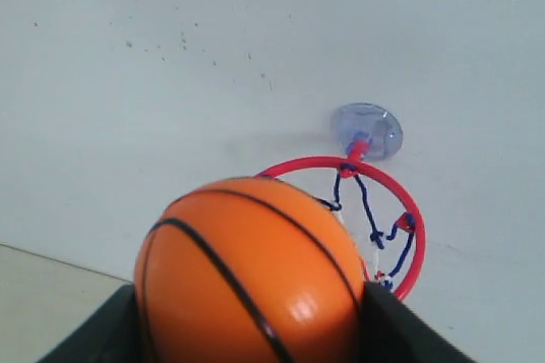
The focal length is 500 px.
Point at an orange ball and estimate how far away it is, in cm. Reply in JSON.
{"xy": [249, 279], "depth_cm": 9.3}
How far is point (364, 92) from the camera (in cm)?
26.3
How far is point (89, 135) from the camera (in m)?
0.387
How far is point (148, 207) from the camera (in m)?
0.421
